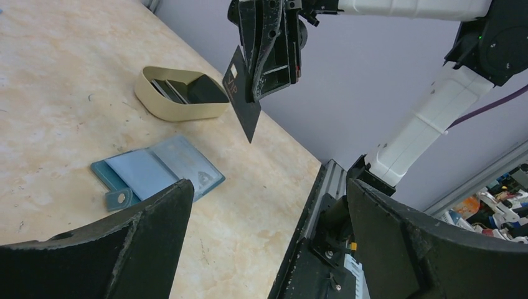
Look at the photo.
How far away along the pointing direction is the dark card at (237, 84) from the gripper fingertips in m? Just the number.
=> 0.173
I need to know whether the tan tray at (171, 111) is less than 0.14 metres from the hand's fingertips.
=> No.
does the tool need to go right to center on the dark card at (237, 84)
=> No.
